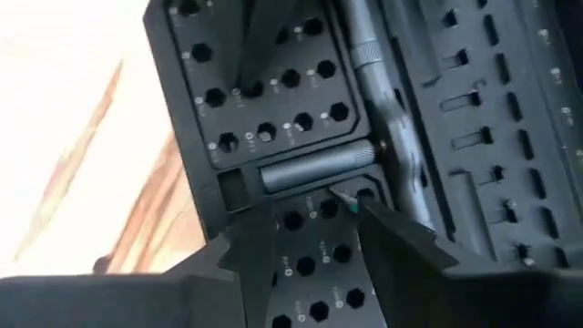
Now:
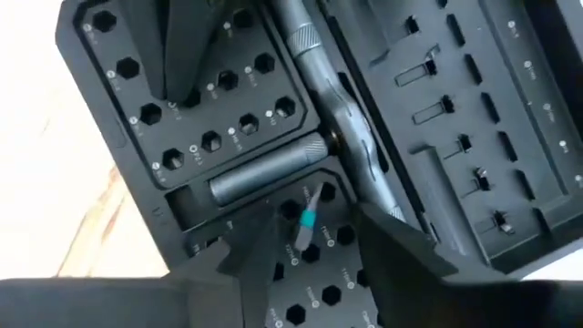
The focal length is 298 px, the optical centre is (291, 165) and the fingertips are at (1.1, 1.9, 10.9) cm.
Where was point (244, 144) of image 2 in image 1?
[297, 140]
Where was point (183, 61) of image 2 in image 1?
[257, 55]
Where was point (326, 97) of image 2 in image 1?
[381, 108]
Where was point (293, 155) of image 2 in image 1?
[343, 156]
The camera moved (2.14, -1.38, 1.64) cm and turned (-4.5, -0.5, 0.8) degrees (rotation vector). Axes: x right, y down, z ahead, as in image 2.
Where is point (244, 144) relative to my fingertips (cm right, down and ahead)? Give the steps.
Same point in image 1: (297, 140)
Lens distortion: small
Corrected for the turn = (297, 140) rotated by (4.5, 0.5, -0.8) degrees = (299, 116)
Parallax in x = 299 - 244 = 55 px
Pixels from centre = 299 - 291 = 8 px
Depth = (focal length × move right - pixels from centre × move ahead) / parallax = (298 × 2.14 - 8 × 1.64) / 55 = (637.72 - 13.12) / 55 = 624.6 / 55 = 11.4 cm
Right of the camera = (x - centre x) × depth / focal length = (244 - 291) × 11.4 / 298 = -1.8 cm
Down from the camera = (y - centre y) × depth / focal length = (144 - 165) × 11.4 / 298 = -0.8 cm
Offset = (right, down, depth) - fingertips = (-1.8, -0.8, 11.4) - (1.1, 1.9, 10.9) = (-2.9, -2.7, 0.5) cm
Would closing now pinch that exact spot? no
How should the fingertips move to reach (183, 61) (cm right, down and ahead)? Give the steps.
Same point in image 1: (257, 55)
Lens distortion: small
Corrected for the turn = (257, 55) rotated by (4.5, 0.5, -0.8) degrees = (257, 28)
Parallax in x = 257 - 183 = 74 px
Pixels from centre = 257 - 291 = -34 px
Depth = (focal length × move right - pixels from centre × move ahead) / parallax = (298 × 2.14 - (-34) × 1.64) / 74 = (637.72 - (-55.76)) / 74 = 693.48 / 74 = 9.4 cm
Right of the camera = (x - centre x) × depth / focal length = (183 - 291) × 9.4 / 298 = -3.4 cm
Down from the camera = (y - centre y) × depth / focal length = (61 - 165) × 9.4 / 298 = -3.3 cm
Offset = (right, down, depth) - fingertips = (-3.4, -3.3, 9.4) - (1.1, 1.9, 10.9) = (-4.5, -5.2, -1.5) cm
Would closing now pinch that exact spot? no
